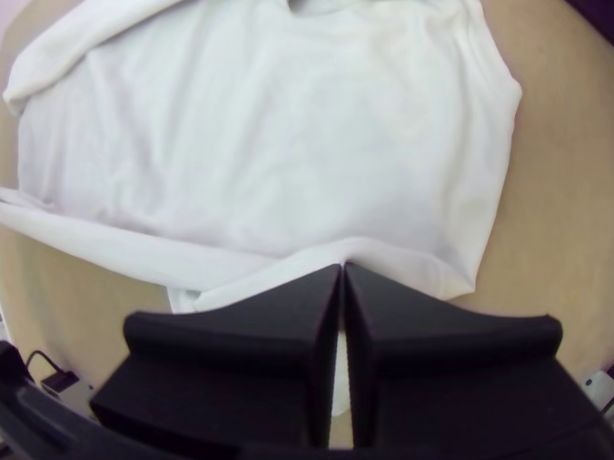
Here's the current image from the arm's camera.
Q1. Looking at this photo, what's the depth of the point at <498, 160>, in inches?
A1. 7.3in

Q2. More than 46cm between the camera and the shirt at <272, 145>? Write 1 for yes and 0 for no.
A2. 0

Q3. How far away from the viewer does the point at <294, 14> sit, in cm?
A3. 20.2cm

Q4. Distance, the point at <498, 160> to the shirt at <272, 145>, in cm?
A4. 16.4cm

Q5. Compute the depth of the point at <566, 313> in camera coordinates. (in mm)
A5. 189mm

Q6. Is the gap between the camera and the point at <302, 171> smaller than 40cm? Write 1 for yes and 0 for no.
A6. 1

